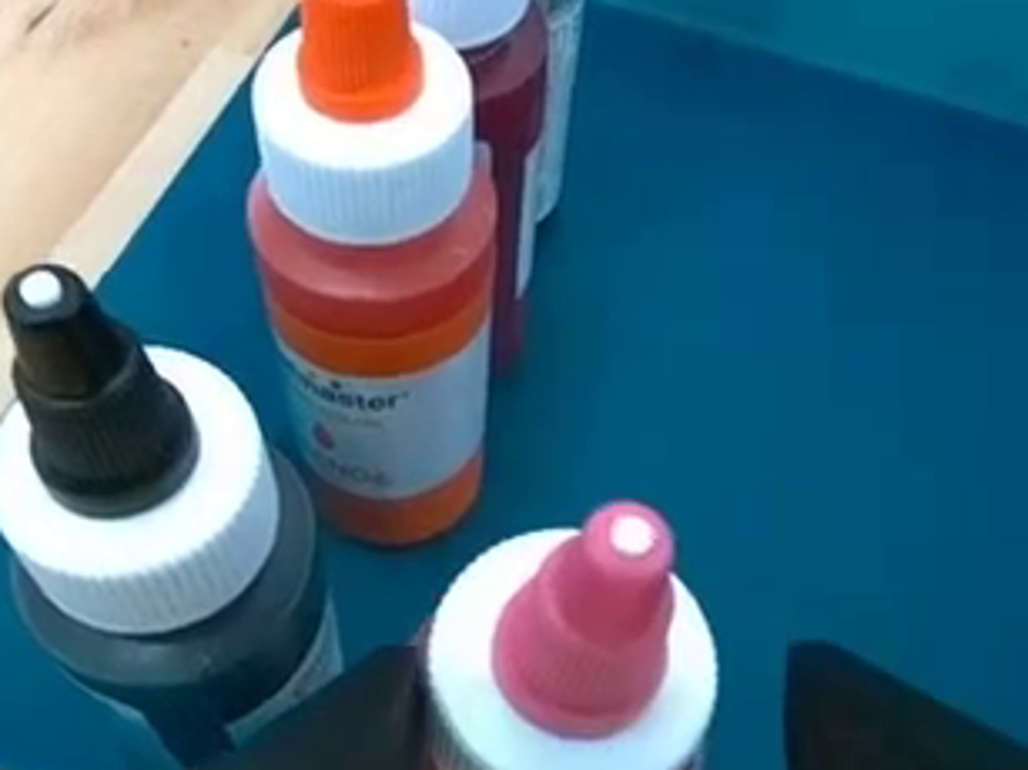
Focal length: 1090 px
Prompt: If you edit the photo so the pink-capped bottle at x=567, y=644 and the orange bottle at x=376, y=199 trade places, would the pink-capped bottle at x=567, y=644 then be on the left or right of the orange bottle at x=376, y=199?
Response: left

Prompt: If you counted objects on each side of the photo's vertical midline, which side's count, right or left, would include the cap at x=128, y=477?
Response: left

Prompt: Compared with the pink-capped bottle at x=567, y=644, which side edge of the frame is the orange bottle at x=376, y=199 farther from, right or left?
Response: right

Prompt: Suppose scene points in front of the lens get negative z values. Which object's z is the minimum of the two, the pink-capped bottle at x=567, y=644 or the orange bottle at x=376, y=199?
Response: the orange bottle

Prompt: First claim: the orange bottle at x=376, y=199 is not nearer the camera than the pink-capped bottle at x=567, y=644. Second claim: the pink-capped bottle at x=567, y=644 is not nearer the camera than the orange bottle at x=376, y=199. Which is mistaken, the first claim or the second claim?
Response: the second claim

